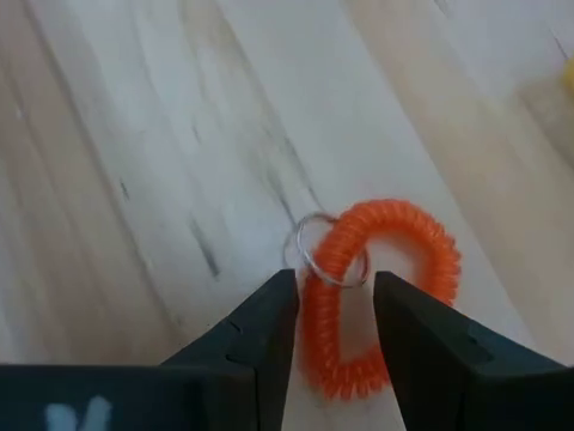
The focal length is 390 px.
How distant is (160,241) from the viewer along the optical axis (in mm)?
95

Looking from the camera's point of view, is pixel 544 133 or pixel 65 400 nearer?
pixel 65 400

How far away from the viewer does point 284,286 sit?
0.301ft

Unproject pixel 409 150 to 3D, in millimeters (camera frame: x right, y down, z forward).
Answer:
(37, -20, 117)

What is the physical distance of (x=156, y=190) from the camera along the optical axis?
9.8 centimetres

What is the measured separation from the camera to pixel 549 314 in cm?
11.4

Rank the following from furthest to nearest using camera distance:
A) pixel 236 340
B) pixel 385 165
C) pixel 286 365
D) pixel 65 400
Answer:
pixel 385 165, pixel 286 365, pixel 236 340, pixel 65 400

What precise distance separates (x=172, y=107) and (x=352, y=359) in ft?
0.27

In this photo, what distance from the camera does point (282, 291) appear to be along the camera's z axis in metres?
0.09

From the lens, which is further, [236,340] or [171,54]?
[171,54]

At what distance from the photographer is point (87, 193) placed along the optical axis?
0.09 metres

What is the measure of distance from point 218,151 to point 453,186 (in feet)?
0.23

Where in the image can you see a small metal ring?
(325, 278)

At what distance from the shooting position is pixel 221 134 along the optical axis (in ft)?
0.34

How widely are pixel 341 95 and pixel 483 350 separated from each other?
0.08m

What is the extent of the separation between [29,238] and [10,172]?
0.02 meters

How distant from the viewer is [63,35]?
0.10 metres

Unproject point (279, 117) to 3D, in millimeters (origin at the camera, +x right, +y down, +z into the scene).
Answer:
(-2, -28, 110)
